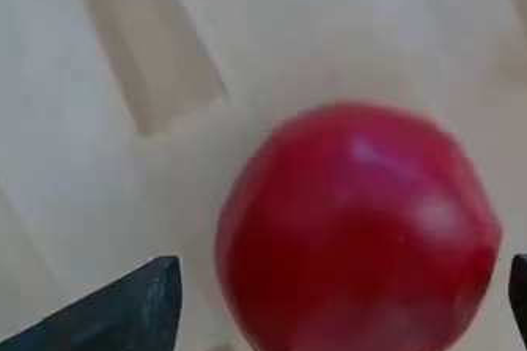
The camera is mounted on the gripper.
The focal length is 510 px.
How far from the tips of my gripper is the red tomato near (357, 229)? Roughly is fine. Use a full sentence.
The red tomato near (357, 229) is located 2 centimetres from the end effector's fingertips.
